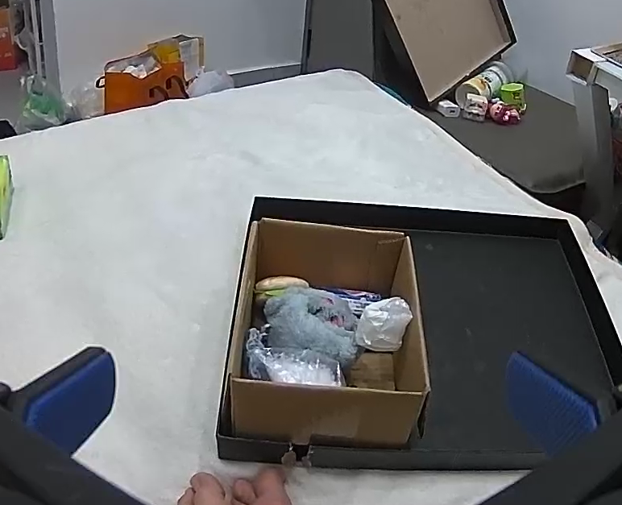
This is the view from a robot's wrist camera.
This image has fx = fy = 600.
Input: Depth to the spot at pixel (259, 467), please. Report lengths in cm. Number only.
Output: 48.7
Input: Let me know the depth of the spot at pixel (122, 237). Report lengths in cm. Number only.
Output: 72.0
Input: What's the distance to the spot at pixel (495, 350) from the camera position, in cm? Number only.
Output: 61.2
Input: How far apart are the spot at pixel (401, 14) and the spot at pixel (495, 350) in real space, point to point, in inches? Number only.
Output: 29.1
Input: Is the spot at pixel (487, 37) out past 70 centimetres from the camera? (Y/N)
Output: Y.
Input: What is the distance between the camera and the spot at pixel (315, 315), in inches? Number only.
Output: 21.0
